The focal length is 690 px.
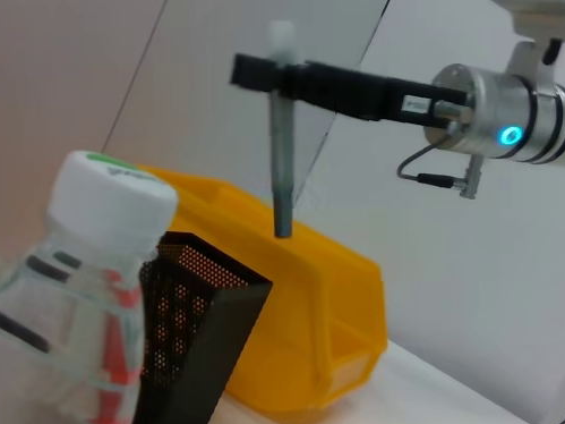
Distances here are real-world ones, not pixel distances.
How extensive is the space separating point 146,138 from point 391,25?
0.431 metres

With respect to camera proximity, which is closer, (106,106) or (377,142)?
(106,106)

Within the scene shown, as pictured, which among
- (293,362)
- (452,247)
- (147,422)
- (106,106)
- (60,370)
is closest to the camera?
(60,370)

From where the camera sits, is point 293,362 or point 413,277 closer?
point 293,362

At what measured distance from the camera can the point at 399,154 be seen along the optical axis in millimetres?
913

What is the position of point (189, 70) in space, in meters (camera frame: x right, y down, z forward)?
(-0.086, -0.132, 0.641)

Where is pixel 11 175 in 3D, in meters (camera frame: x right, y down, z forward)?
(-0.205, -0.028, 0.527)

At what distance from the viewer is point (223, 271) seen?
17.72 inches

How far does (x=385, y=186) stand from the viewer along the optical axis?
92.0 centimetres

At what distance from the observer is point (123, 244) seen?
0.600ft

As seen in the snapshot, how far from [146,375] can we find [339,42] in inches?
22.71

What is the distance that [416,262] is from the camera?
90.4cm

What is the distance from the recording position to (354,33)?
34.67 inches

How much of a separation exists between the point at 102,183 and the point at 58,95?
0.381 meters

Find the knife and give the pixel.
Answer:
(282,161)

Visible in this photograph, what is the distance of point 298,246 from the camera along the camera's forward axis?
24.68 inches

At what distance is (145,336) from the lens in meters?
0.391

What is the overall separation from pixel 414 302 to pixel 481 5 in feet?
1.282

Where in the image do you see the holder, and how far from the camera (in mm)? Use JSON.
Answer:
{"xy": [189, 354], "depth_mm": 380}
